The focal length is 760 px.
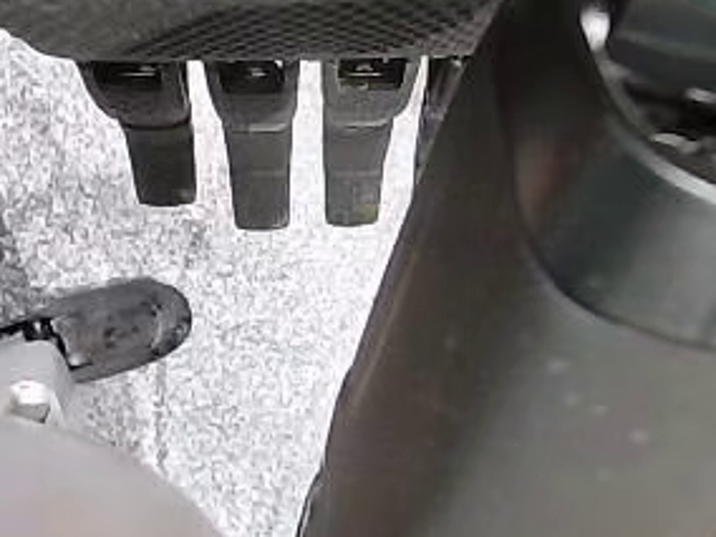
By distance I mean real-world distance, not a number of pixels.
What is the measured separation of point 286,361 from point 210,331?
0.066 m

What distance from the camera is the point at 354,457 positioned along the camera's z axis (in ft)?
0.254

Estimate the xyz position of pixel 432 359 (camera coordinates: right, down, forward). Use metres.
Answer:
(0.006, 0.008, 0.065)

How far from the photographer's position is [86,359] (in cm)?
53.0

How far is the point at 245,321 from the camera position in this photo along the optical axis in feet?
1.982

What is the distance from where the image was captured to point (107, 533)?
0.556ft

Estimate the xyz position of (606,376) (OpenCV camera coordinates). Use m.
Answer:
(0.018, 0.008, 0.056)

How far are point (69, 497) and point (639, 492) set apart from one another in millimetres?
169

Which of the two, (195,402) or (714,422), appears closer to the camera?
(714,422)

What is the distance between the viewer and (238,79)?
5.08 inches

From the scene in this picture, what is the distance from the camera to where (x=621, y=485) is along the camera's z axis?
0.061 metres

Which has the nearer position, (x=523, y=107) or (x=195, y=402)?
(x=523, y=107)

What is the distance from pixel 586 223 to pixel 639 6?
0.60 inches

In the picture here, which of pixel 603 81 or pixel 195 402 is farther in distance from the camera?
pixel 195 402

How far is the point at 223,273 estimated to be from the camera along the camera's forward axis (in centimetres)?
60.2

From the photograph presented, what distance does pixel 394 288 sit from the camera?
7.1cm

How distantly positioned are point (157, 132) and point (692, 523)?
0.359 ft

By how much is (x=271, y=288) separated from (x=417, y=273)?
1.810 ft

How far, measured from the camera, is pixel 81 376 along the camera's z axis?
1.784 ft

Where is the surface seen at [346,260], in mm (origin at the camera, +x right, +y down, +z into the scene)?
(-11, -5, 635)
